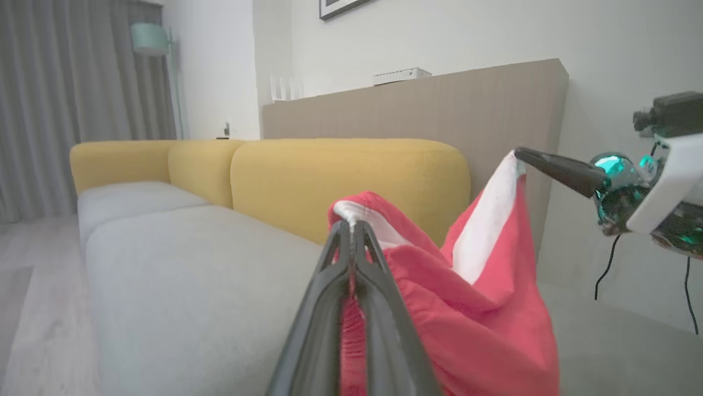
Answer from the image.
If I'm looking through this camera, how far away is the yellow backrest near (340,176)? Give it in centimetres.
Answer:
About 83.2 centimetres from the camera.
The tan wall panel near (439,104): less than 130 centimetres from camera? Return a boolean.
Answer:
true
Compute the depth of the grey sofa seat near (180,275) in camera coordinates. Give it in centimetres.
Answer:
62.5 centimetres or so.
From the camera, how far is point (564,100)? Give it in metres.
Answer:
Point (564,100) sits about 0.832 metres away.
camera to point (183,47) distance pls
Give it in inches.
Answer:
Looks like 94.0 inches.
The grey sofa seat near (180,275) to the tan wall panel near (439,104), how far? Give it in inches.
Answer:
About 35.7 inches.
